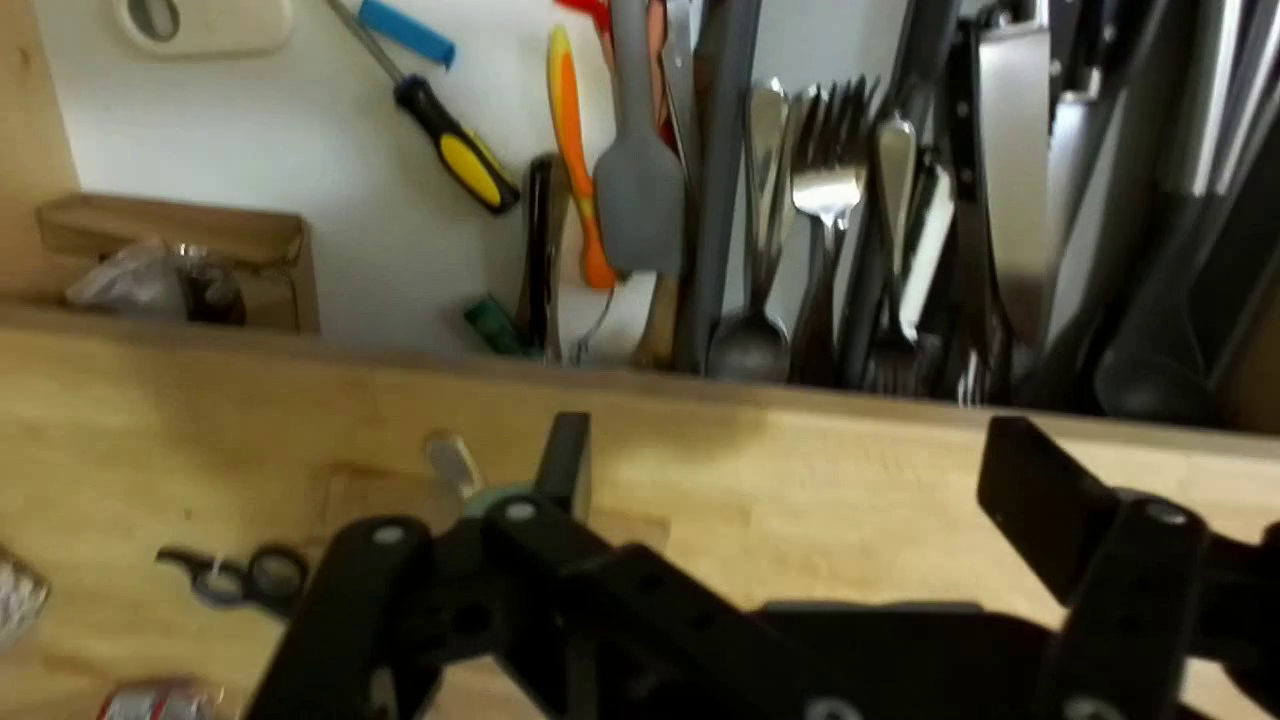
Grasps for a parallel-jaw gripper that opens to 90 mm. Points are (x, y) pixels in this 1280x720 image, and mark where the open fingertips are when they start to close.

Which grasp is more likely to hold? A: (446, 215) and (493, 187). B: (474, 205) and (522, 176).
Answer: B

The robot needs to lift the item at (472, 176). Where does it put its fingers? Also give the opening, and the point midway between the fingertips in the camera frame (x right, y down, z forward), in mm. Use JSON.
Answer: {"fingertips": [[435, 170], [485, 120]], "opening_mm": 47, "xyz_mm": [-114, -134, 454]}

